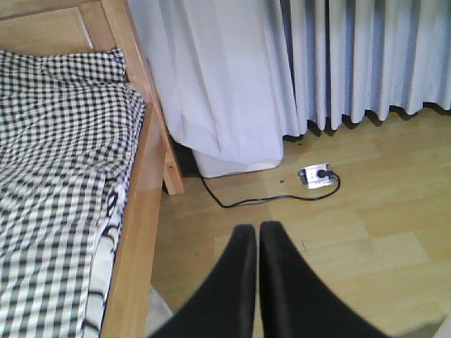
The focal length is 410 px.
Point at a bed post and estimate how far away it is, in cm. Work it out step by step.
Position in the image: (145, 86)
Edges: (131, 82), (150, 76)
Apparent span = sqrt((150 - 131)**2 + (82 - 76)**2) = 20 px
Actual span ~ 6.6 cm
Distance = focal length * actual span / apparent span = 410 * 6.6 / 20 = 135.3 cm
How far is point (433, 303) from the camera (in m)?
1.101
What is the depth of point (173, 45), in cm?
138.7
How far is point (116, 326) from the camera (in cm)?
73.7
